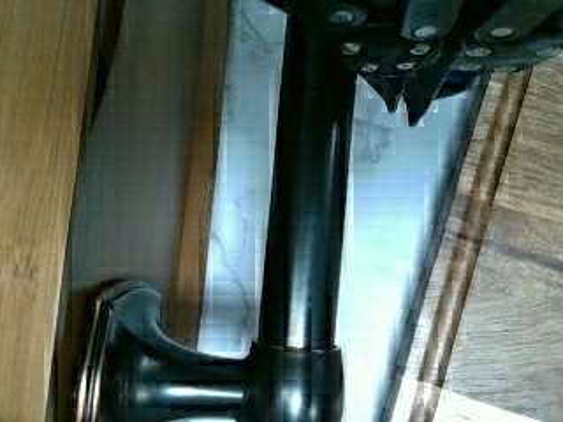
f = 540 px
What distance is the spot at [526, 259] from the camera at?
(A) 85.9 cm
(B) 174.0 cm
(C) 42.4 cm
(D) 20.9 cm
D
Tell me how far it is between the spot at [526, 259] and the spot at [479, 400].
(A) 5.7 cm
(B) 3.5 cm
A
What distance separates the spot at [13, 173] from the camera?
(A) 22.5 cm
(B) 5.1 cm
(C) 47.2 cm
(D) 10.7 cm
D
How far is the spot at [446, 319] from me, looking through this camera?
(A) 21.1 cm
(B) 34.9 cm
A
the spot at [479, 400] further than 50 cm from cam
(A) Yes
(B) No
B
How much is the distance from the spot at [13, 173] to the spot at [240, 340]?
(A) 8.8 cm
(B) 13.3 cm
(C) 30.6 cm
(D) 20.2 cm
B
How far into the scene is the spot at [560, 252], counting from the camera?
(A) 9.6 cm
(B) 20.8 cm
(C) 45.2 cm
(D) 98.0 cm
B
